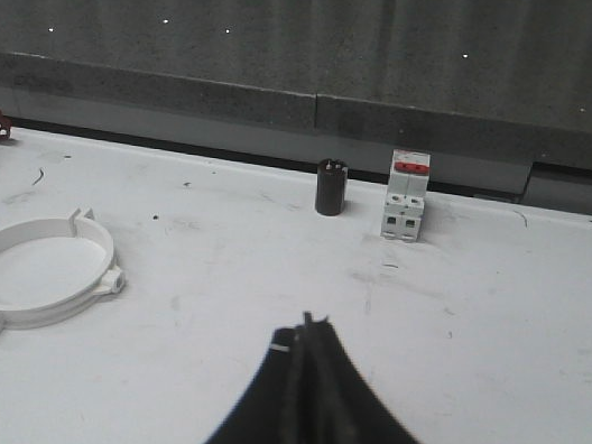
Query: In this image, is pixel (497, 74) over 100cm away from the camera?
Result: no
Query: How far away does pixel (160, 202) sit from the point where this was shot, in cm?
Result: Close to 56.6cm.
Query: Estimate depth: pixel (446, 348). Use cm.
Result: 43.3cm or so.
